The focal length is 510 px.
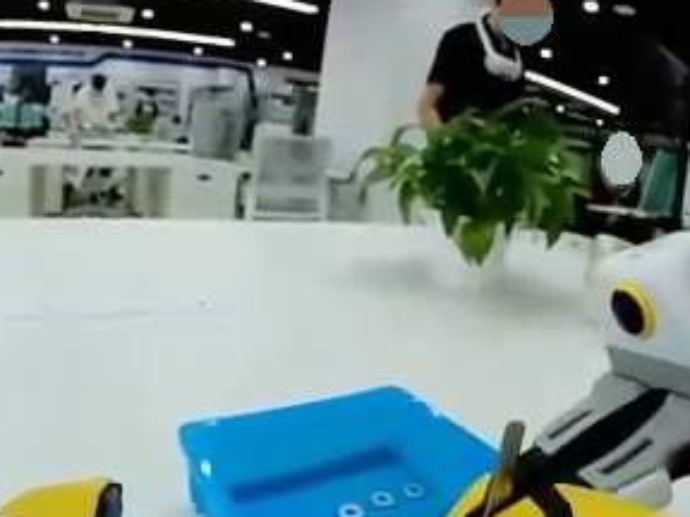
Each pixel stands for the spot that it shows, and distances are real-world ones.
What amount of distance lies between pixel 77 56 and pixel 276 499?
557.3 cm

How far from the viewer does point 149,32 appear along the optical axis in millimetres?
4686

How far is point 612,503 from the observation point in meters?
0.09

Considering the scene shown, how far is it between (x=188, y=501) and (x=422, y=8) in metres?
3.53

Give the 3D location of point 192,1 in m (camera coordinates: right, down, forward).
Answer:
(-1.595, -2.696, 4.645)

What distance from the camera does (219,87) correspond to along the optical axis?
4.96 meters

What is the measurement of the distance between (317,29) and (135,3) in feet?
6.57

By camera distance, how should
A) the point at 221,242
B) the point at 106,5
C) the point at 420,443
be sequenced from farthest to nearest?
the point at 106,5, the point at 221,242, the point at 420,443

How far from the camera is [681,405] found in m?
0.17

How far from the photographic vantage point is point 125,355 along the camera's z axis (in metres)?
0.45

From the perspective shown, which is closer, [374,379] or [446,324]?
[374,379]

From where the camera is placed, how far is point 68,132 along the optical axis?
462.1 cm

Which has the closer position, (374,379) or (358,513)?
(358,513)

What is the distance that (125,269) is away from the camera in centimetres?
72.1

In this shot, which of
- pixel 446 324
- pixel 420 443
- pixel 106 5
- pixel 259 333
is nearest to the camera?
pixel 420 443

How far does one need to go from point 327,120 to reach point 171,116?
204.9 centimetres

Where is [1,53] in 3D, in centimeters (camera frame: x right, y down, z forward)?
(-374.6, -221.3, 424.4)

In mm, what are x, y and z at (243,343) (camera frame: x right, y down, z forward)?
(-109, 92, 531)

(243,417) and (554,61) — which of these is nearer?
(243,417)

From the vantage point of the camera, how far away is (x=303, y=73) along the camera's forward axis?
519.7 centimetres

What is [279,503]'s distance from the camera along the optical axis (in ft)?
0.94

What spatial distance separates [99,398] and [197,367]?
0.11 metres

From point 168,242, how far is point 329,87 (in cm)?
325.0
